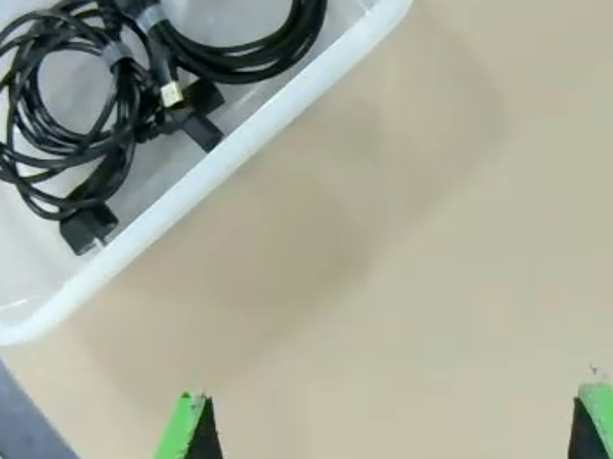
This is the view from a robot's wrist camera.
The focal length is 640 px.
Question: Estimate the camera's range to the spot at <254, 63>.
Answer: about 38.4 centimetres

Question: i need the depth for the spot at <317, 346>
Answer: about 42.6 centimetres

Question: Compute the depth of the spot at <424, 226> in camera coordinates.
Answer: about 41.3 centimetres

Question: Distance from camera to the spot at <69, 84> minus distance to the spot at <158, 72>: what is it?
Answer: about 6.6 centimetres

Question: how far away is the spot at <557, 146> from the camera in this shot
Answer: about 39.8 centimetres

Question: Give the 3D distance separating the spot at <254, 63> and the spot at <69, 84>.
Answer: about 15.3 centimetres

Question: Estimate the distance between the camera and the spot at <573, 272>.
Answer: about 39.8 centimetres

